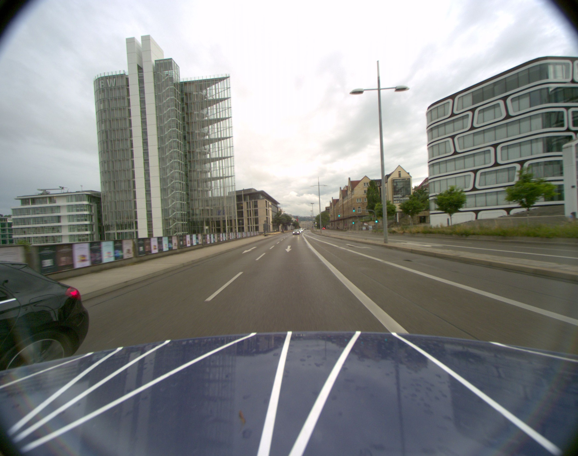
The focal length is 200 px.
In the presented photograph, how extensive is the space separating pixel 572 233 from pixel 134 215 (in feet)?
313

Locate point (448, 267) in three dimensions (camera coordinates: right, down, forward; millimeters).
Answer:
(6151, 1435, 7872)

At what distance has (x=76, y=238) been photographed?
247 feet

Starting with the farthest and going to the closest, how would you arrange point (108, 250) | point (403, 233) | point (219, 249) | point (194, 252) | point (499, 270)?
point (403, 233)
point (219, 249)
point (194, 252)
point (108, 250)
point (499, 270)

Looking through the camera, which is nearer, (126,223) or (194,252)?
(194,252)

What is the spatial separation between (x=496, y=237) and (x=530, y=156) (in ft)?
79.2

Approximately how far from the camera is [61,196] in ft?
250

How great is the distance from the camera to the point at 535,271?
619 cm

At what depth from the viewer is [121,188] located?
72900 millimetres

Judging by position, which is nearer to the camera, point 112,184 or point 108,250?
point 108,250

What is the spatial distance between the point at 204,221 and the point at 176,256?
232 feet

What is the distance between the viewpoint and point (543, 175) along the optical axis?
98.1 feet

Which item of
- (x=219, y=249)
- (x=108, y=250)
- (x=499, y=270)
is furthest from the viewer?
(x=219, y=249)

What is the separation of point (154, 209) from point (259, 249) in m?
71.5

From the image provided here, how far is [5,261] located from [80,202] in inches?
3884

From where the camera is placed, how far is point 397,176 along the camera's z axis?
6892 centimetres

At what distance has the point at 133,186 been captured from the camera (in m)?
72.6

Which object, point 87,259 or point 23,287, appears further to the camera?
point 87,259

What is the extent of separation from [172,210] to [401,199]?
8022 centimetres

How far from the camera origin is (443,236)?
24.9 m

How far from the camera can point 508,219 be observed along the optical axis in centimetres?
3040

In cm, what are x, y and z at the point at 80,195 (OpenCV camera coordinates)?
(-7719, -1293, 7462)

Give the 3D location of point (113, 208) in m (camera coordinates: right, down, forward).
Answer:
(-63.84, -7.78, 73.29)
